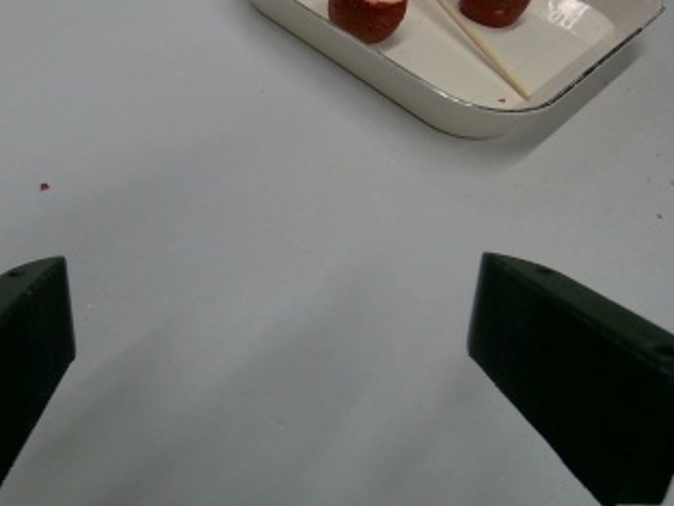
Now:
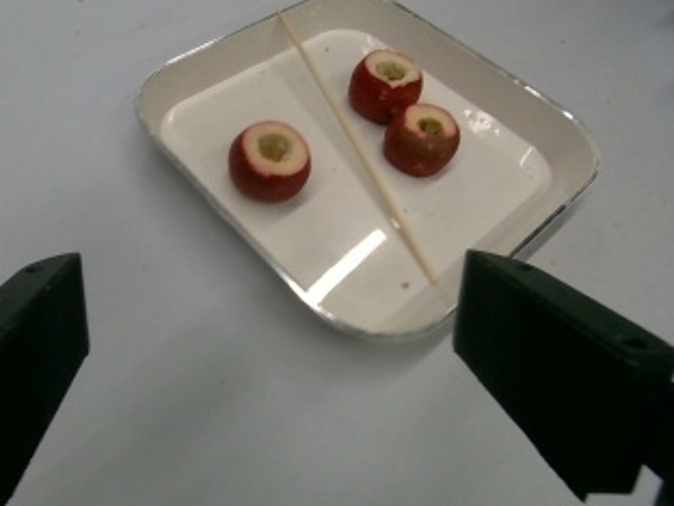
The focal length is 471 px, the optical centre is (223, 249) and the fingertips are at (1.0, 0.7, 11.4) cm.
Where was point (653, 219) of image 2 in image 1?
out of view
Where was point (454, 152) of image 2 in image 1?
out of view
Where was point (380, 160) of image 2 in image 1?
[461, 15]
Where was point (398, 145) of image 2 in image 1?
out of view
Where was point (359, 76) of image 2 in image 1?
out of view
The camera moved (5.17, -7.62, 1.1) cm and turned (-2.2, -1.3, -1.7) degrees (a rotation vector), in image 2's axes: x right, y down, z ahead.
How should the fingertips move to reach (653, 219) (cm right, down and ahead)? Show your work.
Match in image 1: out of view, so can't triangulate
Depth by eye ≈ 19.4 cm
Right of the camera ≈ 17.9 cm
Down from the camera ≈ -1.2 cm
From the fingertips = (right, down, depth) - fingertips = (17.9, -1.2, 19.4) - (1.0, 0.7, 11.4) = (16.9, -1.9, 8.0) cm
Between the fingers? no
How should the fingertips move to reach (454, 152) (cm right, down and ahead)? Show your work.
Match in image 1: out of view, so can't triangulate
Depth by eye ≈ 18.8 cm
Right of the camera = (x - centre x) · depth / focal length = (454 - 223) · 18.8 / 471 = 9.2 cm
Down from the camera = (y - centre y) · depth / focal length = (152 - 249) · 18.8 / 471 = -3.9 cm
From the fingertips = (right, down, depth) - fingertips = (9.2, -3.9, 18.8) - (1.0, 0.7, 11.4) = (8.2, -4.6, 7.4) cm
Between the fingers? no
